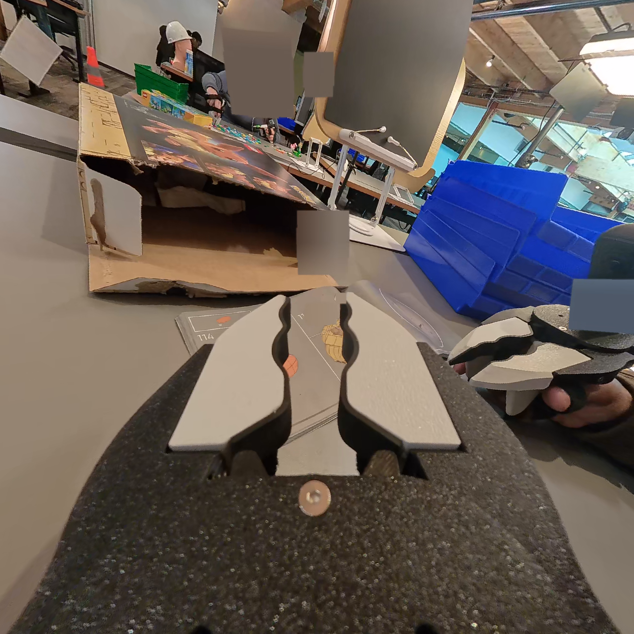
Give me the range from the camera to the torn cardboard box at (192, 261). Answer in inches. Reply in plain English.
Seen from the camera, the torn cardboard box at (192, 261) lies at a depth of 10.9 inches.
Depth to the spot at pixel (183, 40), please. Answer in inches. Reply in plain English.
The camera is separated from the spot at pixel (183, 40) by 114.4 inches.
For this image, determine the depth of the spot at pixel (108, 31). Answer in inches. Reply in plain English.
Seen from the camera, the spot at pixel (108, 31) lies at a depth of 195.8 inches.
